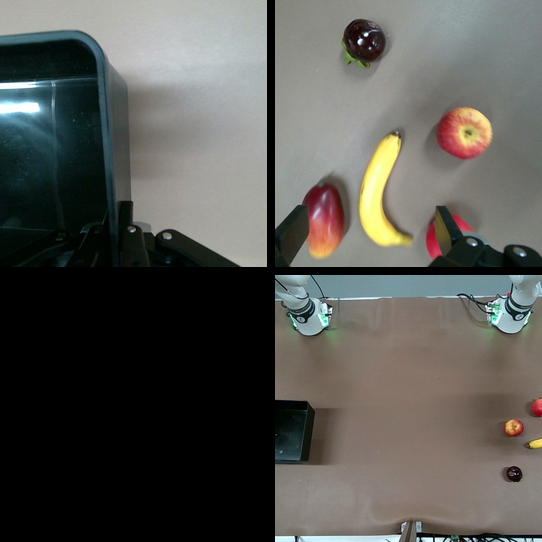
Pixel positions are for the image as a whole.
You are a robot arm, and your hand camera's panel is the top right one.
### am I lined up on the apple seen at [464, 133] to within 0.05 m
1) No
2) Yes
1) No

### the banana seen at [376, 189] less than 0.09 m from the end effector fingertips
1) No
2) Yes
1) No

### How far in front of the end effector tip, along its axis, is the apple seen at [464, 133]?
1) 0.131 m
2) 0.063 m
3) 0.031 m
1) 0.131 m

